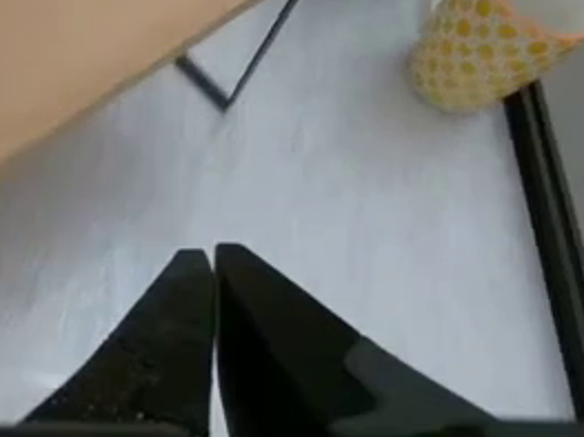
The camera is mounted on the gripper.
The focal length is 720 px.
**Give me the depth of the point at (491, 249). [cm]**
50.5 centimeters

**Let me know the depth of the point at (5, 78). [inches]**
10.3 inches

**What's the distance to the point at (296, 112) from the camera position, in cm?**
49.3 centimeters

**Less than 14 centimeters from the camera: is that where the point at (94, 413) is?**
yes

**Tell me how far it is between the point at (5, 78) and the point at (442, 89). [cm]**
33.5 centimeters

